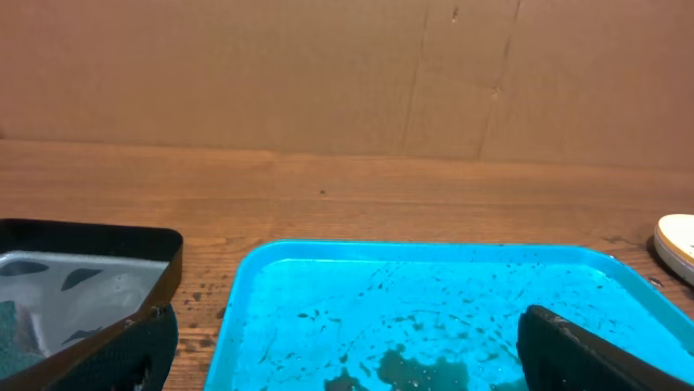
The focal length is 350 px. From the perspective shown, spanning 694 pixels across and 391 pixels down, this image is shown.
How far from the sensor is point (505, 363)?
0.275 meters

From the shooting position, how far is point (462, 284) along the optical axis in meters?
0.350

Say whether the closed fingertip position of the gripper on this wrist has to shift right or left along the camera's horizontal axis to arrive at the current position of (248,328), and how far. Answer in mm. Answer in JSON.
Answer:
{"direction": "left", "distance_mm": 80}

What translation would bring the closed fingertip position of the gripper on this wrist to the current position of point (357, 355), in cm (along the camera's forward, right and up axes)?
(17.6, 0.8, -8.9)

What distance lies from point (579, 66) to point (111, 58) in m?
0.731

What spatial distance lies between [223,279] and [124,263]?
9.5 cm

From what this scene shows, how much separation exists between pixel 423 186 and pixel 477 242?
0.141 m

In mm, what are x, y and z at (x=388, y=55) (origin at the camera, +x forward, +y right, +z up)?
(544, 62, 218)

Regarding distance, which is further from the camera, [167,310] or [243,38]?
[243,38]

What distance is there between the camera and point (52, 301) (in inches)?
11.24

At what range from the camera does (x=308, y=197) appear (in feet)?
1.569

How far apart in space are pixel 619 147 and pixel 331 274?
61.9 cm

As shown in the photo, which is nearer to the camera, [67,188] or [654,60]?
[67,188]

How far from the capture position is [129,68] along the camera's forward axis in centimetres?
52.5

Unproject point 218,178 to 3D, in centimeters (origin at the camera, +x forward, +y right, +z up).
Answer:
(50.2, -18.6, 2.6)

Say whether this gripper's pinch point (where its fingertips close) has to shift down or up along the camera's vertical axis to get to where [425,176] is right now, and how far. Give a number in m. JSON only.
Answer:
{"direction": "up", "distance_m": 0.066}

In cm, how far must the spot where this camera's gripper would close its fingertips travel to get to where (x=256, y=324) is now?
22.0

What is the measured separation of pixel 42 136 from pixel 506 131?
77.5 cm

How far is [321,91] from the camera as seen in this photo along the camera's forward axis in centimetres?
56.3

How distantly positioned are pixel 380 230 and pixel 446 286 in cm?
10.8

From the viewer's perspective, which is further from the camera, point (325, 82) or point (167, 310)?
point (325, 82)

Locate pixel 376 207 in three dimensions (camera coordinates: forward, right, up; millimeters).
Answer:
(471, 37, -15)

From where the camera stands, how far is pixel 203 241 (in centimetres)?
37.9

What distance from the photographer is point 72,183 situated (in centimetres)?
45.8

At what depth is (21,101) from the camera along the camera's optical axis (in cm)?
53.5

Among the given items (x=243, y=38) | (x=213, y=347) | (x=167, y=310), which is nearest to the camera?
(x=167, y=310)

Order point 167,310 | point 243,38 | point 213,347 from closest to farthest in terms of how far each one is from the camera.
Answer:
point 167,310
point 213,347
point 243,38
